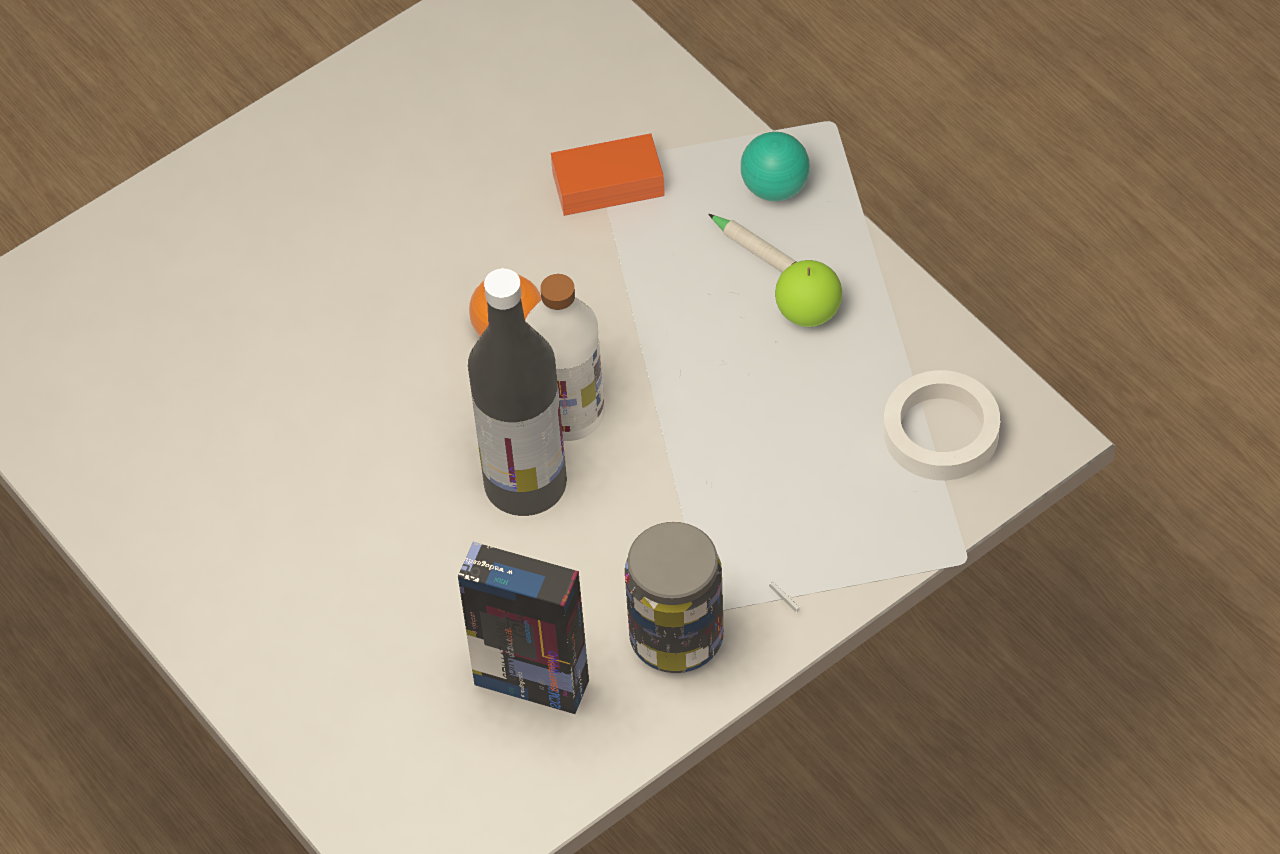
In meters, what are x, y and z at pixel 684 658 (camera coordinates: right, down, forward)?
(0.039, 0.201, 2.878)

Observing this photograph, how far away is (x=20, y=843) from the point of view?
3.511 metres

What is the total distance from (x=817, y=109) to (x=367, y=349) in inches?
42.66

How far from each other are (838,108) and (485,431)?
1.252 m

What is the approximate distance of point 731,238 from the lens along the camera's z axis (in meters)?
3.162

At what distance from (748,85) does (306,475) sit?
1.208 metres

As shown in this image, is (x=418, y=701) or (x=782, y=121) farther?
(x=782, y=121)

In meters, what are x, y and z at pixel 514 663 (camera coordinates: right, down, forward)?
(-0.108, 0.203, 2.846)

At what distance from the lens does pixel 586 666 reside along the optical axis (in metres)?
2.878

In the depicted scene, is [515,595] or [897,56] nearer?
[515,595]

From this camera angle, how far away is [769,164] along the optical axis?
10.316ft

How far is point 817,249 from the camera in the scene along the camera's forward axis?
316.1cm

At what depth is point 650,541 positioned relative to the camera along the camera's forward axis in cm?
283.1

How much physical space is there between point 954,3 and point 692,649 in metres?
1.489

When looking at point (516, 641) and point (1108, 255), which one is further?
point (1108, 255)

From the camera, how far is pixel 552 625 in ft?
9.083

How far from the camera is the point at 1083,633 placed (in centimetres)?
361.0
